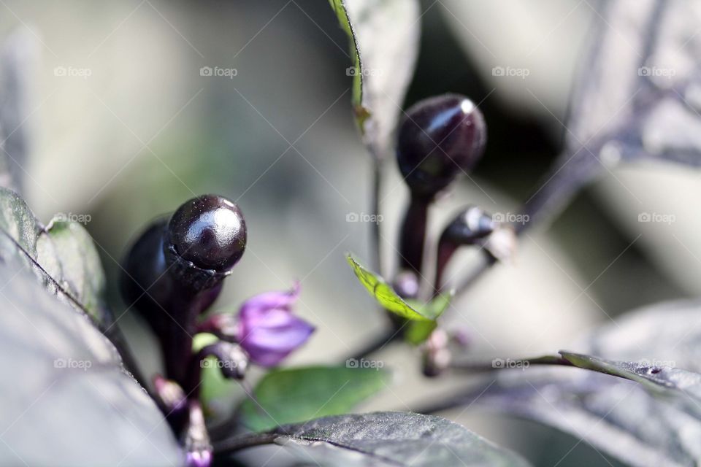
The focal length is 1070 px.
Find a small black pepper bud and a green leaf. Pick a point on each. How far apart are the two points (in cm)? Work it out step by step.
Small black pepper bud: pixel (439, 142), depth ≈ 14.9 cm
Green leaf: pixel (309, 394), depth ≈ 16.1 cm
Gap across the image ≈ 4.1 cm
Depth gap = 16.1 - 14.9 = 1.2 cm
Total distance = sqrt(gap across the image^2 + depth gap^2) = sqrt(4.1^2 + 1.2^2) = 4.3 cm
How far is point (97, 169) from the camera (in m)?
0.234
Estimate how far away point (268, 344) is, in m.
0.153
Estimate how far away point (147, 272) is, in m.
0.146
